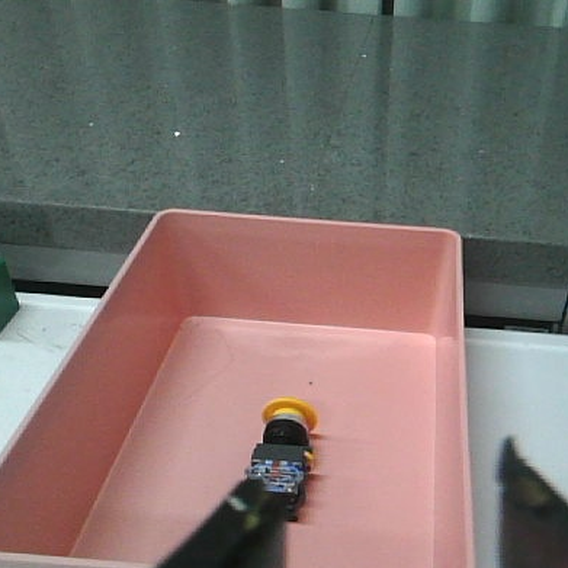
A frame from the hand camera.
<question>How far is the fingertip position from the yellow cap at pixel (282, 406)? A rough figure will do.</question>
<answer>From the fingertips, the distance to the yellow cap at pixel (282, 406) comes to 38 cm.</answer>
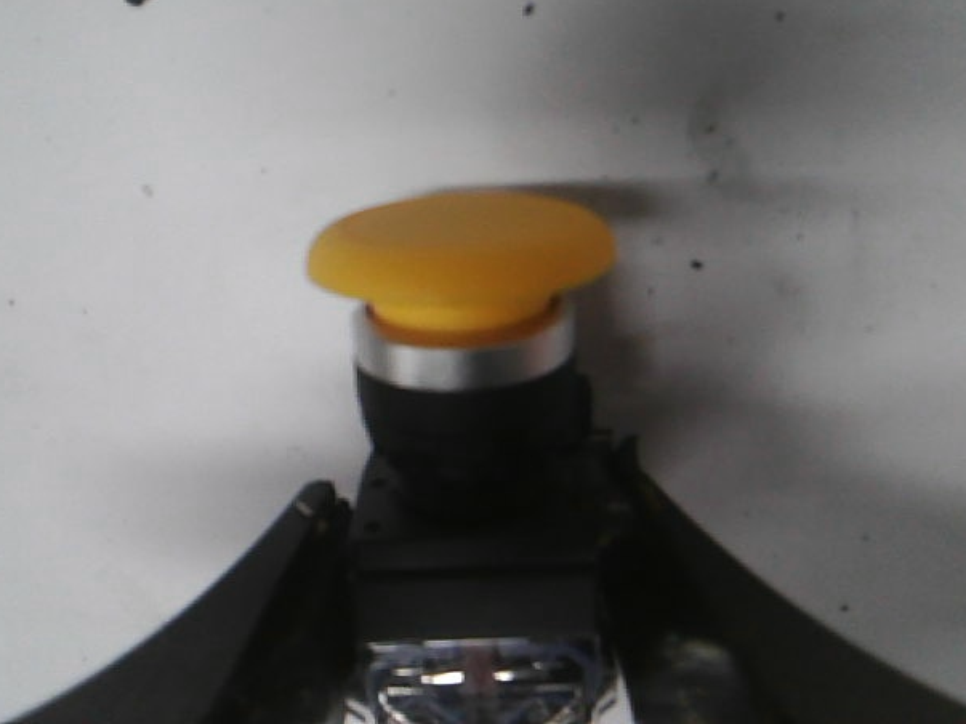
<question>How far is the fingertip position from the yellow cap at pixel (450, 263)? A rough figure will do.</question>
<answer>From the fingertips, the distance to the yellow cap at pixel (450, 263) comes to 5 cm.</answer>
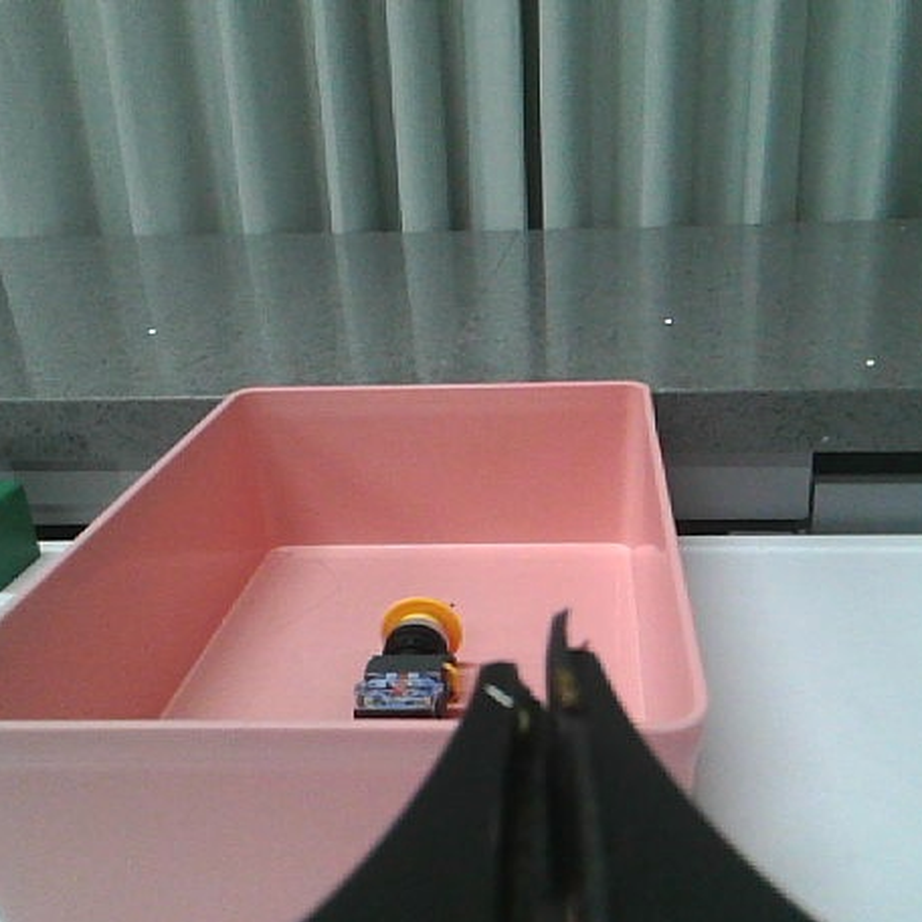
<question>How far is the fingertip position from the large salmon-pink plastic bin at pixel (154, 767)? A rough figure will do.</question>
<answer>From the fingertips, the distance to the large salmon-pink plastic bin at pixel (154, 767) comes to 21 cm.</answer>
